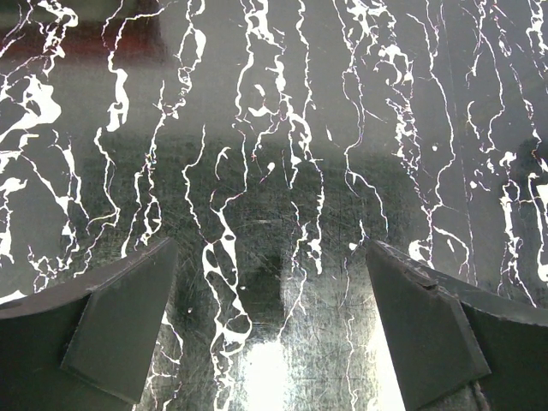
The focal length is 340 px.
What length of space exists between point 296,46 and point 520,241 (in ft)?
0.880

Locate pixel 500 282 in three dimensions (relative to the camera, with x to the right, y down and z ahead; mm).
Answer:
(195, 64, 286)

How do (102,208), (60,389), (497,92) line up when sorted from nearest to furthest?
(60,389), (102,208), (497,92)

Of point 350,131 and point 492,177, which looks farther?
point 492,177

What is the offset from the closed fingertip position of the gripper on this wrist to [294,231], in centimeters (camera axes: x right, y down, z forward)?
(1.6, -0.2, 10.7)

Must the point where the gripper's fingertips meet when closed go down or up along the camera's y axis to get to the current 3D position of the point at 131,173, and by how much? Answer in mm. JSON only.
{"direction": "up", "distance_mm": 45}

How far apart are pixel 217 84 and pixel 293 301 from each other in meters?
0.182

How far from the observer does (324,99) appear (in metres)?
0.290

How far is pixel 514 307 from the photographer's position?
7.9cm

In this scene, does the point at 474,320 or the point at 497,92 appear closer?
the point at 474,320

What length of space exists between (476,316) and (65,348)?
9.0 centimetres

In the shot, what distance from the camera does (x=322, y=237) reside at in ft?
0.853

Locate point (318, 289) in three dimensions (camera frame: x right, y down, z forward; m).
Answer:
(0.033, 0.061, 0.250)

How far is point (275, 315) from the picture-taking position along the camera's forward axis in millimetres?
239

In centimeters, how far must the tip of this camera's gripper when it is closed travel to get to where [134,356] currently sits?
6.7

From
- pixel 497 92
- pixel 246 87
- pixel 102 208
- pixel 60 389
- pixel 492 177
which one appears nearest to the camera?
pixel 60 389

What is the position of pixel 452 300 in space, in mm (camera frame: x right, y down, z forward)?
(45, 23, 84)

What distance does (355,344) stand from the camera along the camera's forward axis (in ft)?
0.809

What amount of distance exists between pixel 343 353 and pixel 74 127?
25.6 cm

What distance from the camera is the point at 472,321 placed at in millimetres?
73

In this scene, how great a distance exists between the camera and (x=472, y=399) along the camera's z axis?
0.245 feet

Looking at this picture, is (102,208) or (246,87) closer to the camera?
(102,208)

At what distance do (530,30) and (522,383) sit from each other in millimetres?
454

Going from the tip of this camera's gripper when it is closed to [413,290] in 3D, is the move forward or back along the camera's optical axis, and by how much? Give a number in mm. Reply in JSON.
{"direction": "back", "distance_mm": 46}

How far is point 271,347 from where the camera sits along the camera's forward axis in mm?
233

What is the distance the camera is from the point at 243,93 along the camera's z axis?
0.900ft
